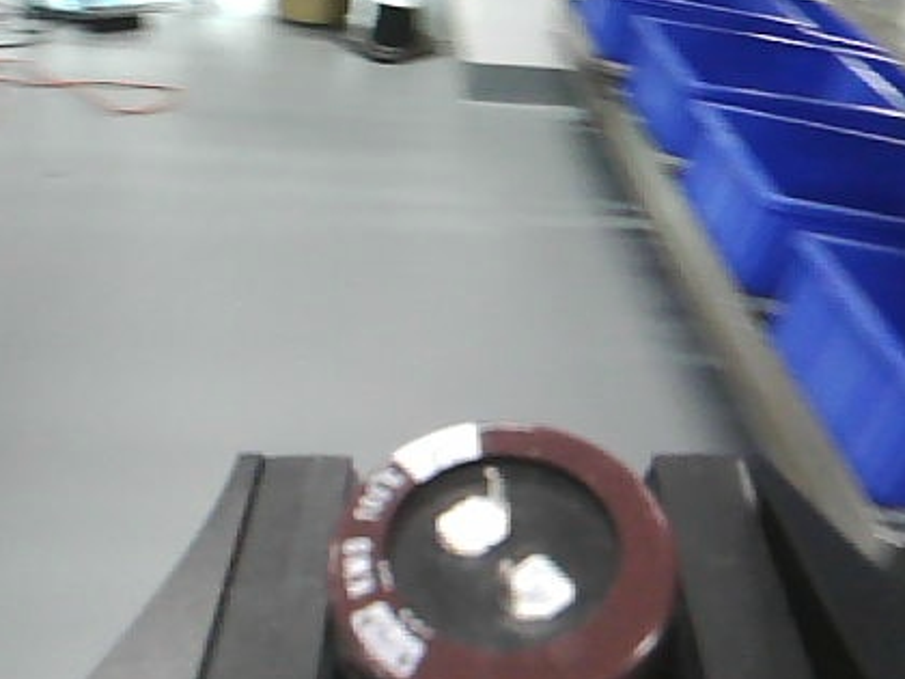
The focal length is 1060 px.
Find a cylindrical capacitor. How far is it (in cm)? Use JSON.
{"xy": [507, 563], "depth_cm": 9.9}
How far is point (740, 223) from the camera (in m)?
1.671
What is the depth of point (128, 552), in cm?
145.0
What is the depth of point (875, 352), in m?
1.227
